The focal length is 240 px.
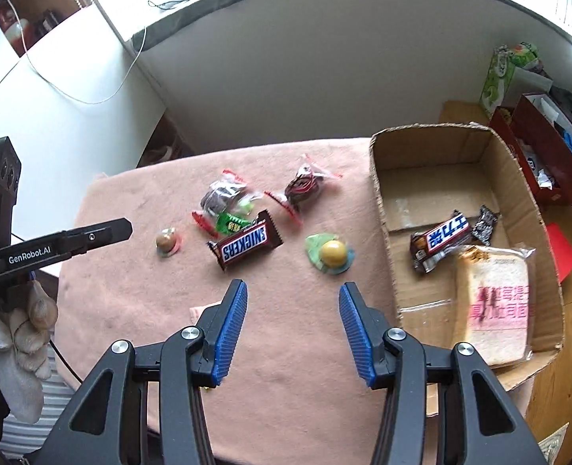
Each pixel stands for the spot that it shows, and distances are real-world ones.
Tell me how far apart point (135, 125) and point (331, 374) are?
80.6cm

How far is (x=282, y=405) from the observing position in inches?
7.83

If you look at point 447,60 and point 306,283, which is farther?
point 447,60

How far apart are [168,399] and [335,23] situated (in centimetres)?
71.6

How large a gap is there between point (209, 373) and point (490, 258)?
0.226 meters

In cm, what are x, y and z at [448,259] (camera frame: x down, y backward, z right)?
(2.8, -20.5, 16.3)

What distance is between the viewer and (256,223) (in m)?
0.262

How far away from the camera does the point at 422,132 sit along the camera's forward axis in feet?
0.712

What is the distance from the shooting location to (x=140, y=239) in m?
0.330

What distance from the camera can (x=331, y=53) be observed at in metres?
0.534

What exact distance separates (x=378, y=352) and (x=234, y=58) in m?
0.755

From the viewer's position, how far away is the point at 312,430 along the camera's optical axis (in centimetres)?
18.0

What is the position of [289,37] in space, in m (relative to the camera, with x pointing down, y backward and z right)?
(-0.518, -0.497, 0.007)

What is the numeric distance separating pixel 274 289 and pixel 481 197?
10.47 inches

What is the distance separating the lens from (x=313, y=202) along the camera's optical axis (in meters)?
0.282

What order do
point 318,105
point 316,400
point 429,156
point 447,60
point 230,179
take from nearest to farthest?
point 316,400 → point 429,156 → point 230,179 → point 447,60 → point 318,105

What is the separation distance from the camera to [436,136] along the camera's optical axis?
218 millimetres

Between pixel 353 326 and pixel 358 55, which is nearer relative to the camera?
pixel 353 326

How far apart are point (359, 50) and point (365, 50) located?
0.056 ft

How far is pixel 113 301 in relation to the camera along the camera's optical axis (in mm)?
298

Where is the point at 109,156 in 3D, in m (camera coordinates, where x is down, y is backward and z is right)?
(-0.206, -0.522, -0.491)

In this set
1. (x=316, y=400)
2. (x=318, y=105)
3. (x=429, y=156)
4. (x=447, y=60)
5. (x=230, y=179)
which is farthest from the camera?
(x=318, y=105)

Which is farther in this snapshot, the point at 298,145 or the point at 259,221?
the point at 298,145
